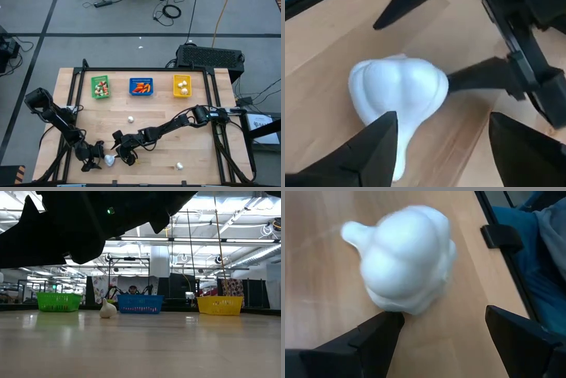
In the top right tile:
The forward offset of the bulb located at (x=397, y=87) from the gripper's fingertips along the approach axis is 3.0 centimeters.
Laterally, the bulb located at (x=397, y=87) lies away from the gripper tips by 2.3 centimeters left.
